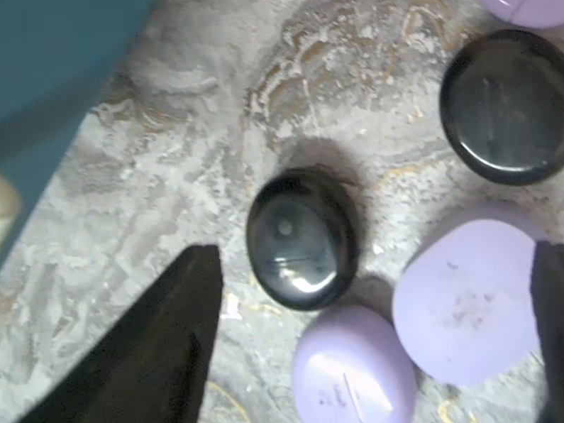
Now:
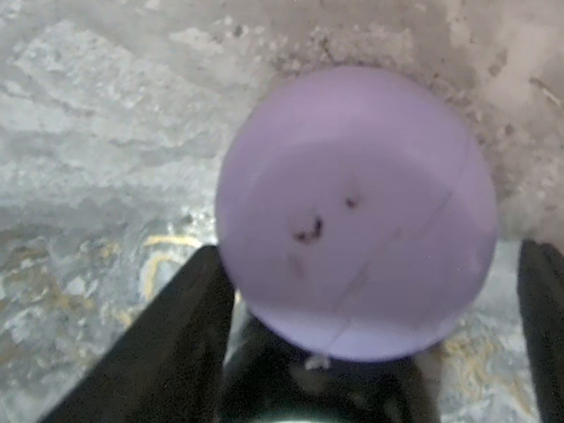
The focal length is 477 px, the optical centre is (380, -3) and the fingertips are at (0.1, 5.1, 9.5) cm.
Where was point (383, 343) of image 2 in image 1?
[549, 9]
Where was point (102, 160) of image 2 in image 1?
out of view
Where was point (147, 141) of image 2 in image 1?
out of view
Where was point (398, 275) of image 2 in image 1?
out of view
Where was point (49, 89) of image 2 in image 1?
out of view
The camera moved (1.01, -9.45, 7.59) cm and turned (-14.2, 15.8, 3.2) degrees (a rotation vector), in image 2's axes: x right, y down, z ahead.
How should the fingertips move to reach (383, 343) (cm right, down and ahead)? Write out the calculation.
Match in image 1: (549, 9)
Lens distortion: small
With the camera's turn undone = (549, 9) rotated by (14.2, -15.8, -3.2) degrees = (410, -115)
Disparity in y = -115 − 343 = -458 px
Pixels from centre = -115 − (-3) = -112 px
Depth = (focal length × move down − pixels from centre × move ahead) / disparity = (477 × (-9.45) − (-112) × 7.59) / (-458) = (-4507.65 − (-850.08)) / (-458) = -3657.57 / (-458) = 8.0 cm
Right of the camera ≈ 0.1 cm
Down from the camera ≈ 5.4 cm
Offset = (right, down, depth) − fingertips = (0.1, 5.4, 8.0) − (0.1, 5.1, 9.5) = (0.0, 0.3, -1.5) cm
If I closed now, would that point be between the fingertips? yes
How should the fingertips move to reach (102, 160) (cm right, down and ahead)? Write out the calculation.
Match in image 1: out of view, so can't triangulate
Estimated depth ≈ 10.2 cm
Right of the camera ≈ -5.9 cm
Down from the camera ≈ 3.2 cm
Offset = (right, down, depth) − fingertips = (-5.9, 3.2, 10.2) − (0.1, 5.1, 9.5) = (-6.0, -1.9, 0.7) cm
If I closed now, would that point be between the fingertips? no
